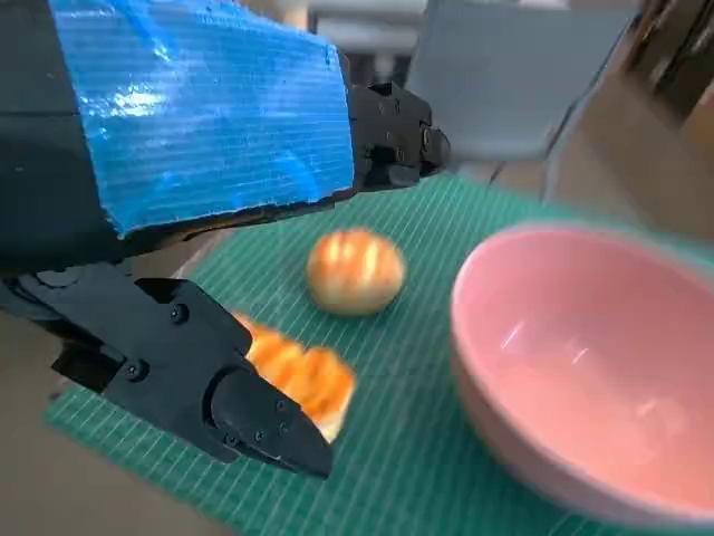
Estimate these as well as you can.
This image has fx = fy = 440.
**Question:** How much is the width of the golden round bread roll @ 355,265 in m? Just the number.
**Answer:** 0.078

**Question:** What's the depth to the bowl @ 584,328 in m? Just the number.
**Answer:** 0.321

**Question:** From this vantage point, how far off is the golden round bread roll @ 355,265 in m? Just the number.
**Answer:** 0.329

